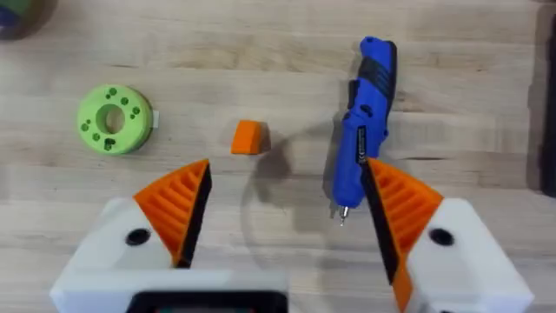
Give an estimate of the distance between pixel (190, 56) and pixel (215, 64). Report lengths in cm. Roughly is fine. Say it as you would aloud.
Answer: four centimetres
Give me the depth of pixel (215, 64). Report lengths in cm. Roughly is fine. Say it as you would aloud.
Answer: forty-one centimetres
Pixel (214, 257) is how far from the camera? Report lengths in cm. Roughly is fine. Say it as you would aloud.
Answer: forty-one centimetres
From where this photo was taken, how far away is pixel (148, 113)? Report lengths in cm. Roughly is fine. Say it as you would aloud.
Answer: forty centimetres
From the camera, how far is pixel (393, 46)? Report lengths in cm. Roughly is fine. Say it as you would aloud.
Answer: thirty-eight centimetres
